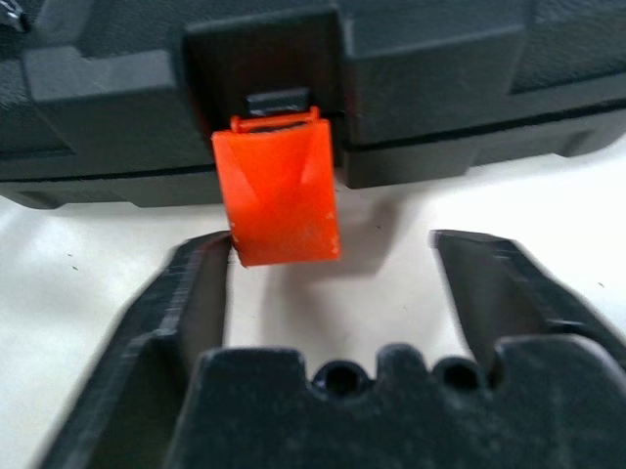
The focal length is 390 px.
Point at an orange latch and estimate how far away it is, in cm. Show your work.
Position in the image: (275, 160)
Opposite edges: (269, 117), (282, 262)
Size in the image = √((282 - 269)² + (262 - 117)²) = 146 px
True size ≈ 3.6 cm
Depth = focal length × true size / size in the image = 390 × 3.6 / 146 = 9.6 cm
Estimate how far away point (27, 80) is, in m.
0.09
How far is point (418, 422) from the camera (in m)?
0.05
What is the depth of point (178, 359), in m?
0.06
